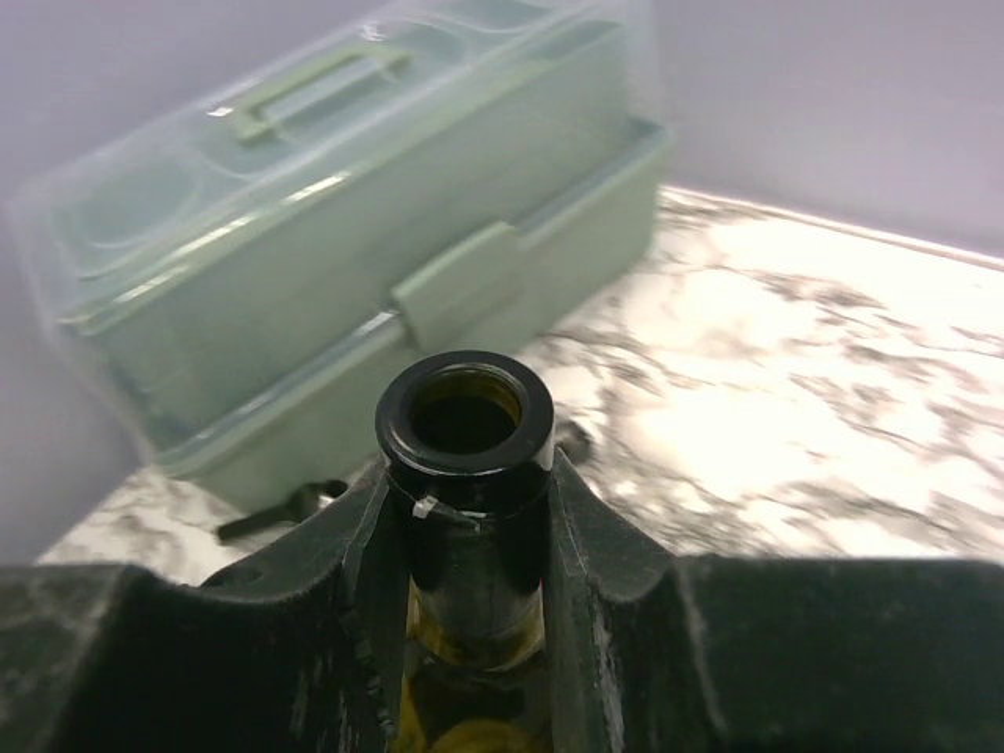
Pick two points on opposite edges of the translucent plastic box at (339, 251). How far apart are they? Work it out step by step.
Real size ≈ 39.9 cm
Endpoints: (87, 377), (649, 98)
Size in pixels = sqrt((649 - 87)^2 + (377 - 98)^2) = 627 px
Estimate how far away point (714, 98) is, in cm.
52.7
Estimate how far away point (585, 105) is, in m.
0.411
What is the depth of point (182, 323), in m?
0.323
